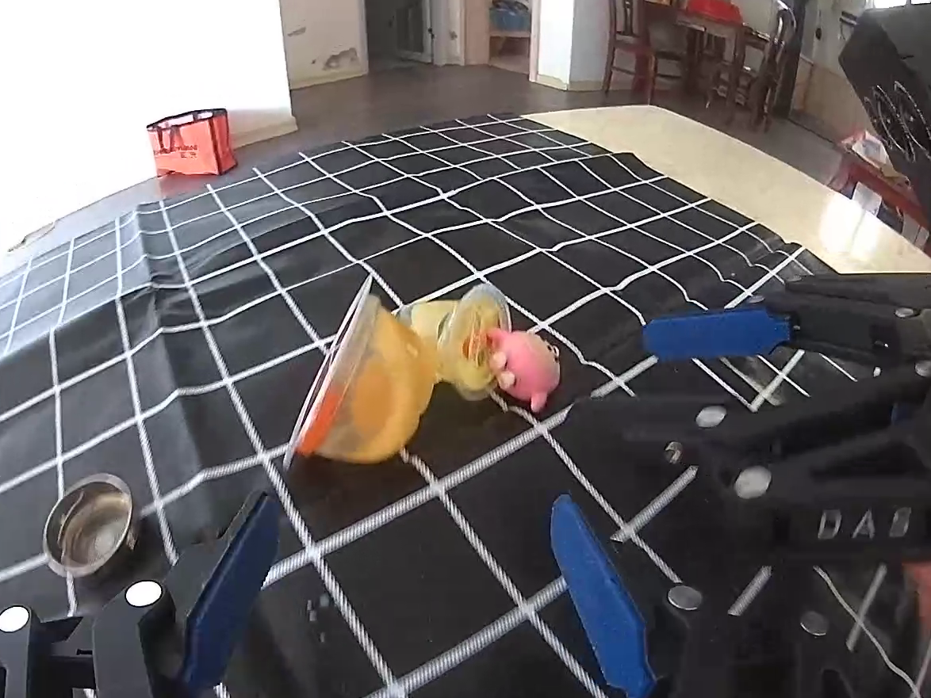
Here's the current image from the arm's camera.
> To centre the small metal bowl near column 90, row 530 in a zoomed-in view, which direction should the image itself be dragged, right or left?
right
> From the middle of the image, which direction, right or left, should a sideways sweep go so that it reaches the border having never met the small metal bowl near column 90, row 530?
right
